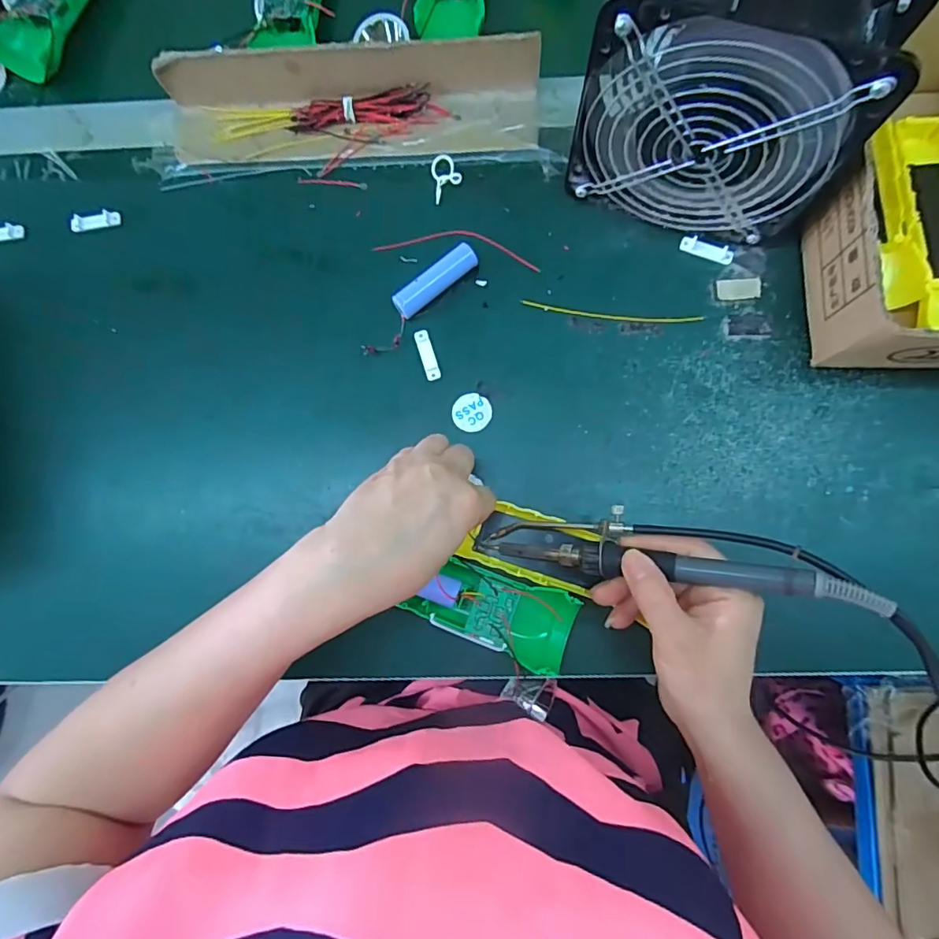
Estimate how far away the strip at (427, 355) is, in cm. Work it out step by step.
Edge pixels: (419, 330), (435, 381)
True span parallel to the image plane ≈ 3.8 cm
Span in pixels = √((435 − 419)² + (381 − 330)²) = 53 px
Focal length ≈ 530 px
Distance = focal length × true span ÷ span in pixels = 530 × 3.8 ÷ 53 = 38.0 cm
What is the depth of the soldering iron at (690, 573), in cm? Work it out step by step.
Edge pixels: (482, 544), (893, 602)
True span parallel to the image plane ≈ 23.4 cm
Span in pixels = √((893 − 482)² + (602 − 544)²) = 415 px
Distance = focal length × true span ÷ span in pixels = 530 × 23.4 ÷ 415 = 29.9 cm
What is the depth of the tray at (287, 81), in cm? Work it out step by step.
Edge pixels: (177, 110), (538, 90)
True span parallel to the image plane ≈ 26.4 cm
Span in pixels = √((538 − 177)² + (110 − 90)²) = 362 px
Distance = focal length × true span ÷ span in pixels = 530 × 26.4 ÷ 362 = 38.7 cm
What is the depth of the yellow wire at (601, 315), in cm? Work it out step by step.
Edge pixels: (524, 306), (700, 322)
True span parallel to the image plane ≈ 12.5 cm
Span in pixels = √((700 − 524)² + (322 − 306)²) = 177 px
Distance = focal length × true span ÷ span in pixels = 530 × 12.5 ÷ 177 = 37.4 cm
